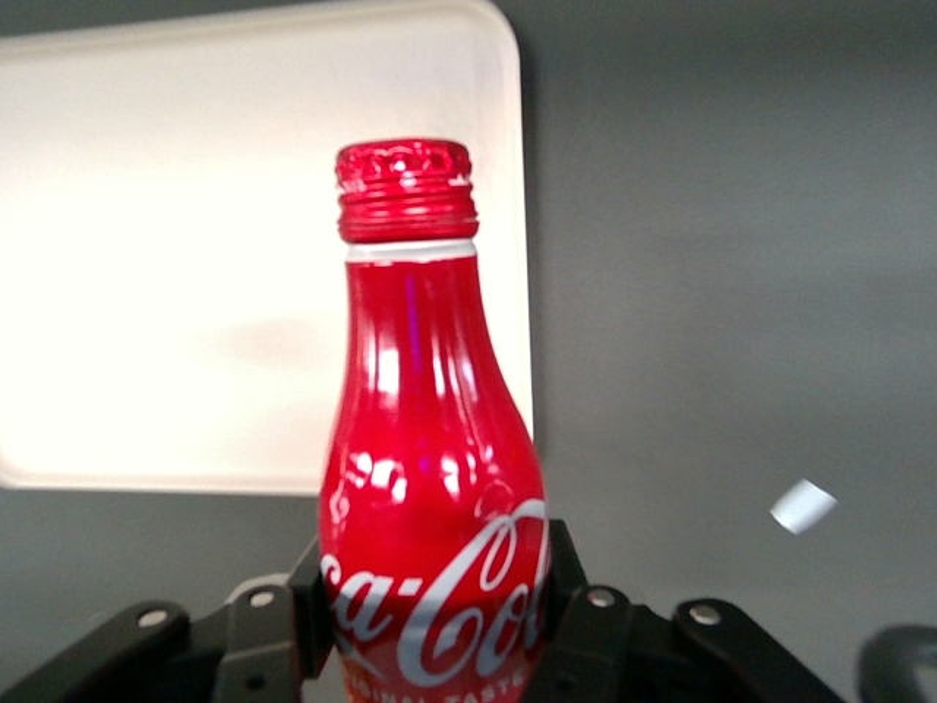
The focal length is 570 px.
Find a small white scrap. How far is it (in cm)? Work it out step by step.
Position in the image: (800, 507)
Endpoints: (782, 526), (821, 488)
Size in pixels = √((821 - 782)² + (526 - 488)²) = 54 px
Physical size ≈ 3.0 cm
Depth = focal length · physical size / size in pixels = 570 · 3.0 / 54 = 31.7 cm
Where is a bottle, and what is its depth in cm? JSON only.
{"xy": [425, 454], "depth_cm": 9.8}
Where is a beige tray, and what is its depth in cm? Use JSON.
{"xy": [174, 264], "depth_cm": 32.7}
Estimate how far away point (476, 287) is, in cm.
10.4
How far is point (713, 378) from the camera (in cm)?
30.2
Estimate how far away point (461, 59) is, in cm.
28.1
